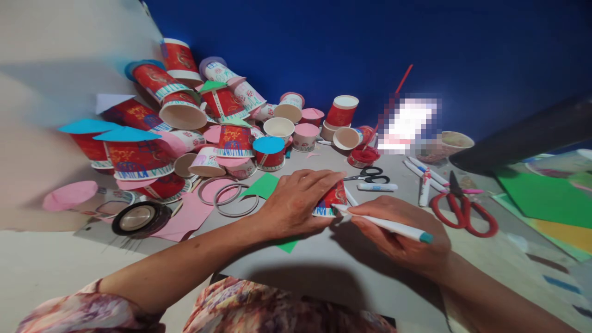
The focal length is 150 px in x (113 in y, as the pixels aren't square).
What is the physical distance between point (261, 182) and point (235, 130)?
0.480 feet

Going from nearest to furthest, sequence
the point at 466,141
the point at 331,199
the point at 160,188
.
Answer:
the point at 331,199
the point at 160,188
the point at 466,141

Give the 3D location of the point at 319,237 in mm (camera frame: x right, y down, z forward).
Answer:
(50, 162, 260)

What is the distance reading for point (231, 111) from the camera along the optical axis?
0.30 m

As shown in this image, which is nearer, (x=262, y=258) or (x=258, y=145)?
(x=262, y=258)

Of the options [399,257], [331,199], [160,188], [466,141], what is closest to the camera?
[399,257]

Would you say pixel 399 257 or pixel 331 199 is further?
pixel 331 199

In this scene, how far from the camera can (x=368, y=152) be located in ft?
1.17

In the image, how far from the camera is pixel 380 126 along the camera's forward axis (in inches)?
15.14

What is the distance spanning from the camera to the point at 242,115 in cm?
30.9

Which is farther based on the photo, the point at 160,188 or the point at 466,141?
the point at 466,141

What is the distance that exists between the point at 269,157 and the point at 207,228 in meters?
0.20

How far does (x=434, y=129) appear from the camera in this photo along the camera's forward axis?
1.031ft

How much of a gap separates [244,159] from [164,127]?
0.18 meters

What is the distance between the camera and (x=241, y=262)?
23.3 cm

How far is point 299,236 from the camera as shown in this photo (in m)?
0.26

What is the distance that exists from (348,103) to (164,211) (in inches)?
18.15

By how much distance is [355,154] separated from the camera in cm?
35.5

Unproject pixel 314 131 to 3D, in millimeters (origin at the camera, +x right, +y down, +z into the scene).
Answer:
(57, -116, 354)

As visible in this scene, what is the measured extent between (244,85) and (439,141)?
17.44 inches

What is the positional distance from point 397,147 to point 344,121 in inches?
6.10

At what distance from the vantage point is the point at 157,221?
0.24 metres

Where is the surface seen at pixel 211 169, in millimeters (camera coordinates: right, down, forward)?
(-189, 4, 352)
